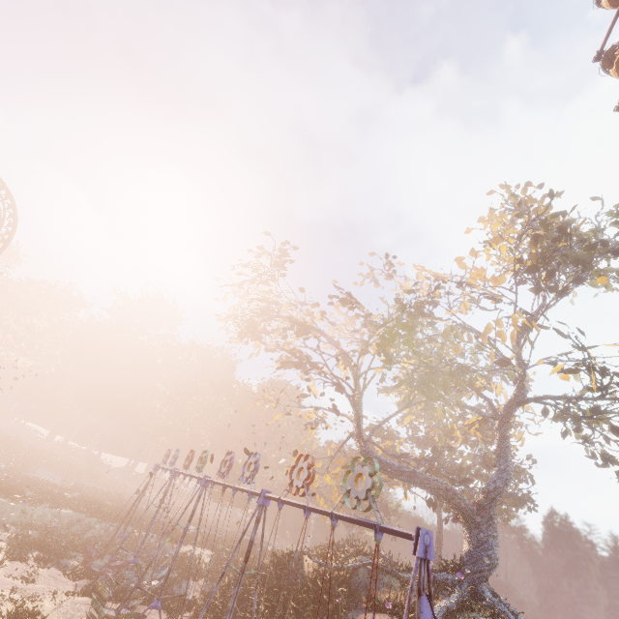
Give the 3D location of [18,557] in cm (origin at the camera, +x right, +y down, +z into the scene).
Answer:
(-1557, 1329, 1658)

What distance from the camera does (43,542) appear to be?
65.6 ft

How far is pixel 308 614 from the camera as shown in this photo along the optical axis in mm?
14672

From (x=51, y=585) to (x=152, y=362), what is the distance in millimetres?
62313

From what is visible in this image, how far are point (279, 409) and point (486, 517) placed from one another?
49347 mm

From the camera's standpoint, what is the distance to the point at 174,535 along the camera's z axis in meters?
29.0

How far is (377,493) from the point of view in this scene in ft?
21.7

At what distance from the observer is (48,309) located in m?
62.1

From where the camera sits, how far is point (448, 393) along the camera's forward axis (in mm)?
17375

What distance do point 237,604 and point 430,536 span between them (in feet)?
55.5

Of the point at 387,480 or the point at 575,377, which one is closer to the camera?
the point at 575,377

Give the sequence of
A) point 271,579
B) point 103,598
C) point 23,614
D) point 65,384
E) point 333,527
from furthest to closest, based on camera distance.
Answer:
point 65,384
point 271,579
point 103,598
point 23,614
point 333,527

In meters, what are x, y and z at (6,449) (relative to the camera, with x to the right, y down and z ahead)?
(-46.14, 21.27, 47.09)

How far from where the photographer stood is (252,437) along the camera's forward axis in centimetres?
5578

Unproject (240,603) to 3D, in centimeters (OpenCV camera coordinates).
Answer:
(-375, 1590, 1677)

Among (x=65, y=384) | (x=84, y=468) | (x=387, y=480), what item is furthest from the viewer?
(x=65, y=384)

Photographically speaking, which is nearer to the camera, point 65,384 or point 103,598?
point 103,598

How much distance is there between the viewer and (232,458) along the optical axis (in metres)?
13.4

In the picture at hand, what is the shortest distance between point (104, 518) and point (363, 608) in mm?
24066

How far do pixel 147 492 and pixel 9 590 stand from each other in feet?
213

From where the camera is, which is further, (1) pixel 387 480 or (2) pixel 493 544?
(1) pixel 387 480

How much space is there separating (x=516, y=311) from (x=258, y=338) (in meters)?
22.4

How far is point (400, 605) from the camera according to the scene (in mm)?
14922
